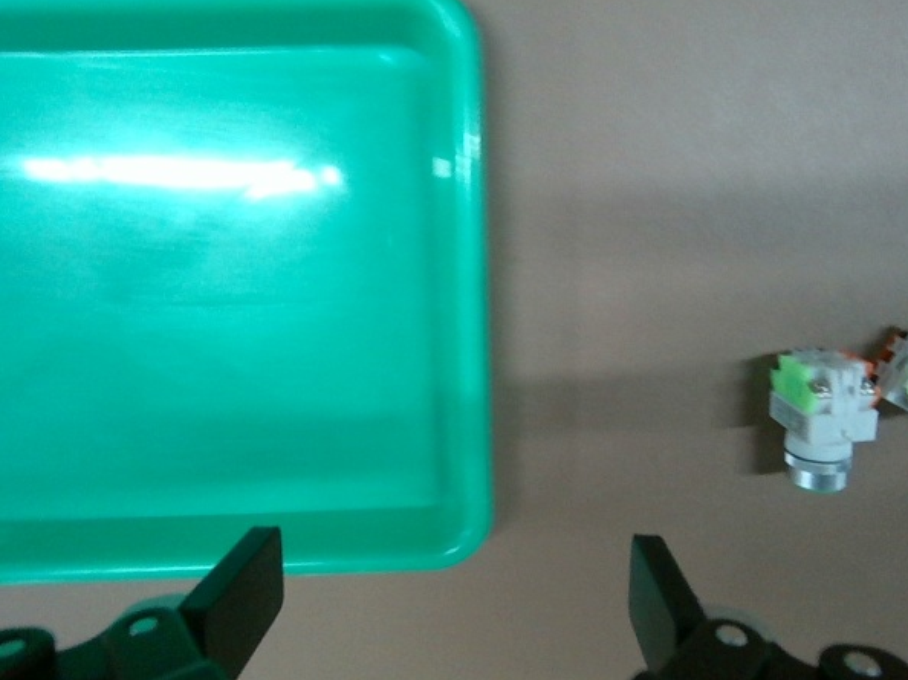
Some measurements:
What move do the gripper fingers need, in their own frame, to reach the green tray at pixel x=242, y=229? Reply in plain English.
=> The fingertips need to go 100mm left, 104mm up and 104mm forward.
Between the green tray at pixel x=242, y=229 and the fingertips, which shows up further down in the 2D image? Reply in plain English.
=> In the 2D image, the fingertips appear further down.
